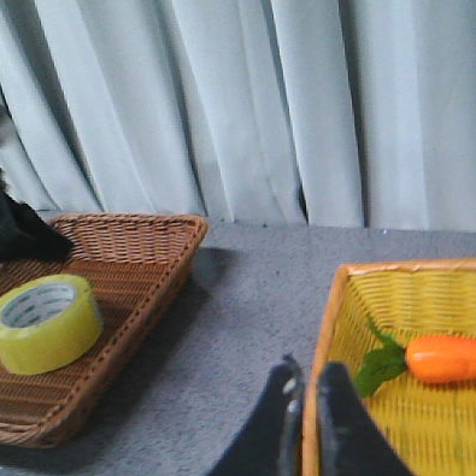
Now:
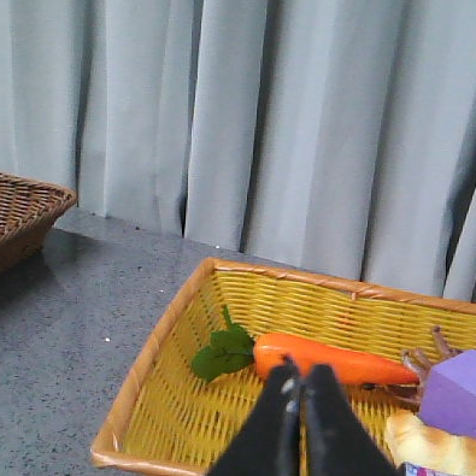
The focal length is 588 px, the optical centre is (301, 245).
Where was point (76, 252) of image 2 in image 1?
[220, 269]
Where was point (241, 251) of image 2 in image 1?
[367, 225]
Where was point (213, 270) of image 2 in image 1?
[348, 277]
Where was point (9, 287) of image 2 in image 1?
[175, 325]
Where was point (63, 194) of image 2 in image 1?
[195, 224]
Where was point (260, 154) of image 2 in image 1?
[363, 131]
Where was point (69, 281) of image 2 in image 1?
[222, 304]
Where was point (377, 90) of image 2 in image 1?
[473, 38]
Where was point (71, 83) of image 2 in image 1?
[170, 109]
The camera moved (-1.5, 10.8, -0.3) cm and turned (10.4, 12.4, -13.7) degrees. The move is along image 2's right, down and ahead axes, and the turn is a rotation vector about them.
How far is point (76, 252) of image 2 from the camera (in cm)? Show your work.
Match in image 1: (220, 269)
Lens distortion: small
With the camera's turn undone = (220, 269) rotated by (-10.4, -12.4, 13.7) degrees = (65, 344)
Disparity in y = 344 − 252 = 92 px
Pixels from centre = 344 − 245 = 99 px
Depth = (focal length × move down − pixels from centre × move ahead) ÷ disparity = (588 × 10.8 − 99 × (-0.3)) ÷ 92 = (6350.4 − (-29.7)) ÷ 92 = 6380.1 ÷ 92 = 69.3 cm
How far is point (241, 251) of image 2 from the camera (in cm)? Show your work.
Match in image 1: (367, 225)
Lens distortion: small
With the camera's turn undone = (367, 225) rotated by (-10.4, -12.4, 13.7) degrees = (230, 333)
Disparity in y = 333 − 251 = 82 px
Pixels from centre = 333 − 245 = 88 px
Depth = (focal length × move down − pixels from centre × move ahead) ÷ disparity = (588 × 10.8 − 88 × (-0.3)) ÷ 82 = (6350.4 − (-26.4)) ÷ 82 = 6376.8 ÷ 82 = 77.8 cm
